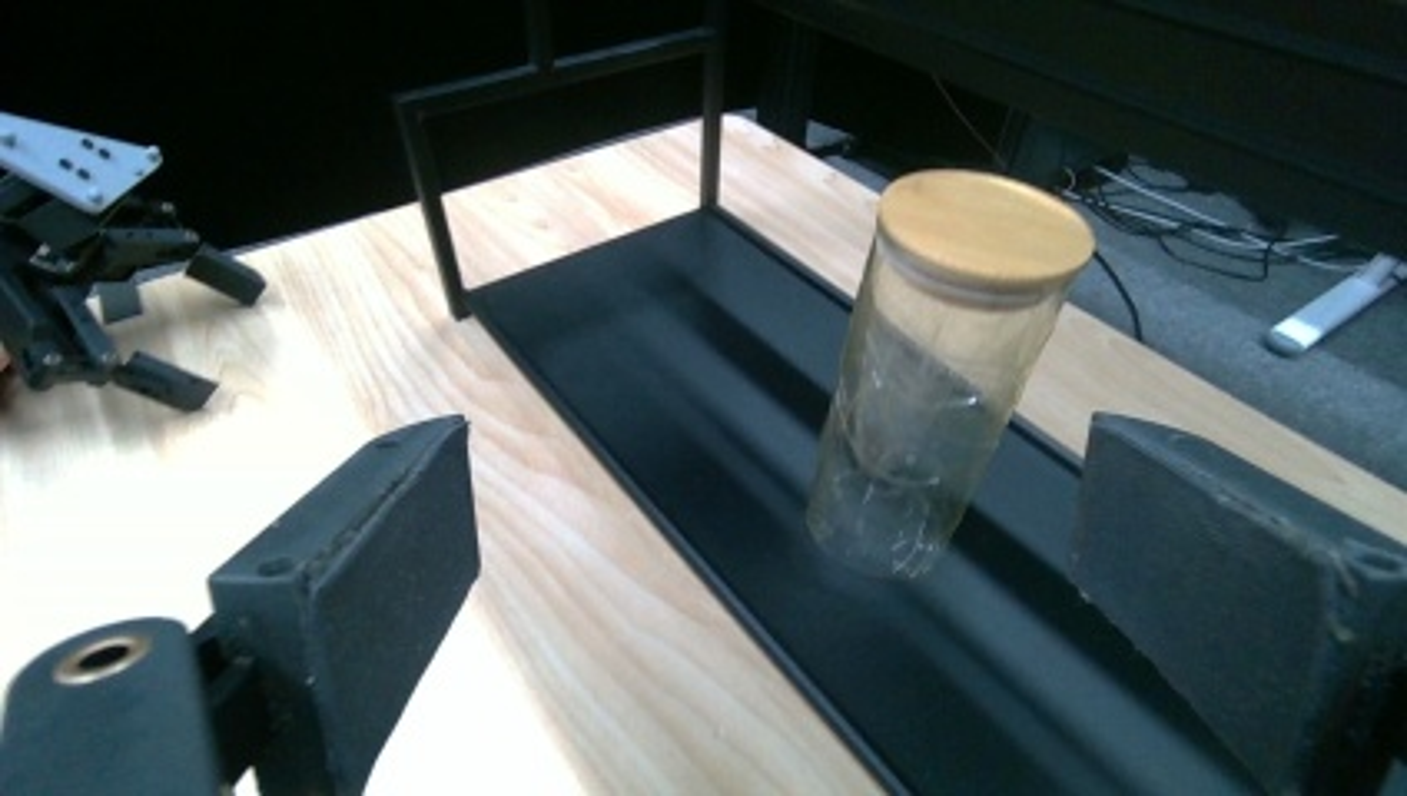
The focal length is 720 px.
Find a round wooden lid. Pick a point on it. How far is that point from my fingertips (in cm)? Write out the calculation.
Where the fingertips would meet: at (759, 453), depth ~ 11.2 cm
Round wooden lid: at (993, 237), depth ~ 22.1 cm
Forward = object depth - fingertip depth = 22.1 - 11.2 = 10.9 cm
Right of the fingertips ~ 8.1 cm
Down from the fingertips ~ -5.9 cm
Distance = sqrt(forward**2 + right**2 + down**2) = sqrt(10.9**2 + 8.1**2 + (-5.9)**2) = 14.8 cm
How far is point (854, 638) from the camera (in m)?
0.29
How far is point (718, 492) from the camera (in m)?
0.34
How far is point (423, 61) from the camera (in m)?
1.26
